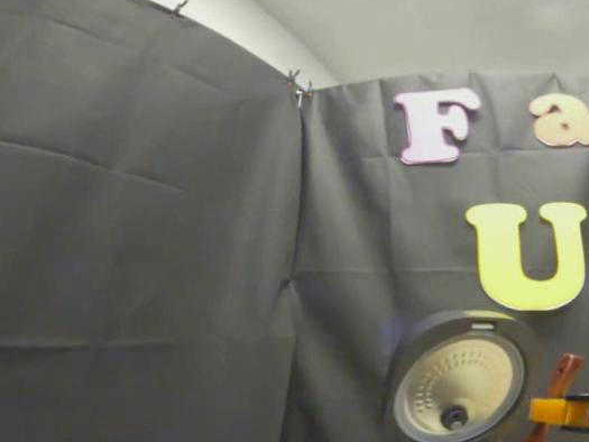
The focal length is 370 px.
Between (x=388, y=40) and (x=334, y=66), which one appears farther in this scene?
(x=334, y=66)

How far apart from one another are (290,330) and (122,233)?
61.9 centimetres

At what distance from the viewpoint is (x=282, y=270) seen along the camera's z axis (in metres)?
1.103

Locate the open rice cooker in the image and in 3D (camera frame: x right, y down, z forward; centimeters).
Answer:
(460, 395), at (27.6, 30.5, 46.9)

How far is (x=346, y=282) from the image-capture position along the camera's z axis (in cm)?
105.4

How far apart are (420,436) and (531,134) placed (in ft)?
3.522

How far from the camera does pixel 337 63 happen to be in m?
3.136

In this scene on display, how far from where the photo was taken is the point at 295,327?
1.075m

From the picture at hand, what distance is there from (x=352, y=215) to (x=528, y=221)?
55.0 centimetres

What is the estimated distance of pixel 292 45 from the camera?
8.640 ft

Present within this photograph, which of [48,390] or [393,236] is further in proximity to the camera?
[393,236]

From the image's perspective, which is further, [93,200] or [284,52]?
[284,52]

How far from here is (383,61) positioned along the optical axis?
2.953m

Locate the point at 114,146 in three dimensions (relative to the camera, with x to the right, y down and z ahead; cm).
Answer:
(-39.8, -21.1, 72.9)

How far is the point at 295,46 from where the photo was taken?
2687mm

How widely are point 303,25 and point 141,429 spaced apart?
3.186m

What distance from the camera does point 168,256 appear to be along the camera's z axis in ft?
2.610

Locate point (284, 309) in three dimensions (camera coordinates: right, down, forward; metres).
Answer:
(-0.031, 0.306, 1.066)
